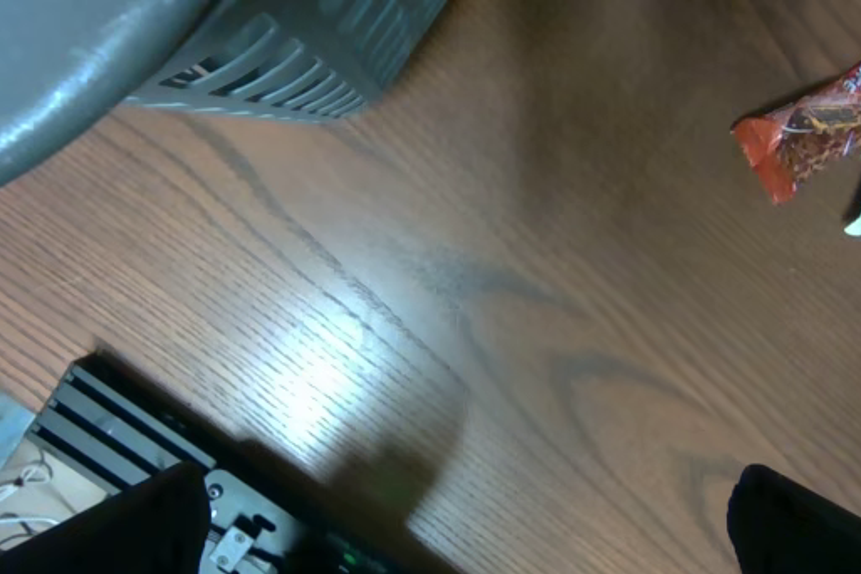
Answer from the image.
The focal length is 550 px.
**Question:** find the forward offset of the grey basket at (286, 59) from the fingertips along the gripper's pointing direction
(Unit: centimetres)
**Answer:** 8.6 centimetres.

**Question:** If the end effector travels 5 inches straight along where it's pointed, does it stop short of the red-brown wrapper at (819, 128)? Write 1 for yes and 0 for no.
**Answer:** 1

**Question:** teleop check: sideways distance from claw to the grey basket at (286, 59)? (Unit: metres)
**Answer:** 0.047 metres left.

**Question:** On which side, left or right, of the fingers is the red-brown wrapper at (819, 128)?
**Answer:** Right.

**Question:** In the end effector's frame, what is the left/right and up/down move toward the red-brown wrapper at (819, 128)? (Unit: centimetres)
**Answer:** 19.8 centimetres right, 2.7 centimetres up.

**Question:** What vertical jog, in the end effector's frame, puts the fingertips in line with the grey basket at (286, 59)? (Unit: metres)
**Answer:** 0.067 metres up.

